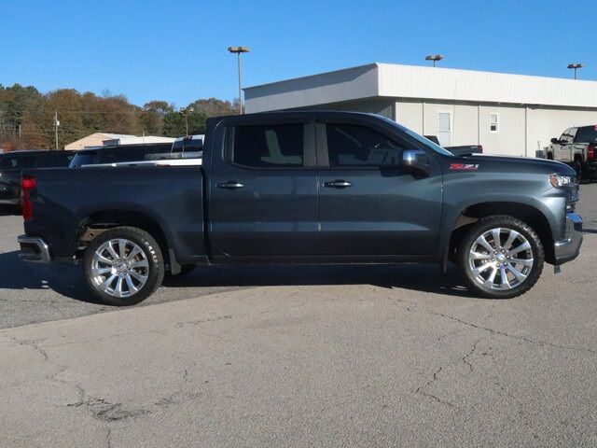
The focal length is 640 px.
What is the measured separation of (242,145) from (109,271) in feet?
6.36

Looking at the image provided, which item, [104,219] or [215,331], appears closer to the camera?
[215,331]

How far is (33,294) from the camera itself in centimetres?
747

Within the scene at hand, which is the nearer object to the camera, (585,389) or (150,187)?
(585,389)

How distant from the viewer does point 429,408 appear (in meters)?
3.93

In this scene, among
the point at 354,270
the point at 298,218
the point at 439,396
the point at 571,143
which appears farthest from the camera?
the point at 571,143

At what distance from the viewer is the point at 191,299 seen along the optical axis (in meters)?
6.95

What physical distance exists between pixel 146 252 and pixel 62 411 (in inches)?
107

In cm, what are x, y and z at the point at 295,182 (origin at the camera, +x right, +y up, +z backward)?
(-3, 42, -645)

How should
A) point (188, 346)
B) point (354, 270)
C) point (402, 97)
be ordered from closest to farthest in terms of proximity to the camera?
point (188, 346)
point (354, 270)
point (402, 97)

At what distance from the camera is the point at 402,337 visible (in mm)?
5348

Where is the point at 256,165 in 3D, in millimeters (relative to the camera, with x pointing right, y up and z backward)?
(-429, 602, -6578)

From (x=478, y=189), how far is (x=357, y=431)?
3396 millimetres

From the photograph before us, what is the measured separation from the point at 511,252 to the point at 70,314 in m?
4.53

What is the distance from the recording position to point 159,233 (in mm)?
6887

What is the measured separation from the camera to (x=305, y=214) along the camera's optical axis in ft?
21.2

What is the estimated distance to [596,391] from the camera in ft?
13.4

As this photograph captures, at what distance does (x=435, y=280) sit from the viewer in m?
7.54

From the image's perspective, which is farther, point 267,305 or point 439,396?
point 267,305

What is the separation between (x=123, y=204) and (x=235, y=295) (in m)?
1.55

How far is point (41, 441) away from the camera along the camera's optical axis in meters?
3.68

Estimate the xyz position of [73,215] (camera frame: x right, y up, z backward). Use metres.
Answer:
(-2.35, 0.09, -6.65)

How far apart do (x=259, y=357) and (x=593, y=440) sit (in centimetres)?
242
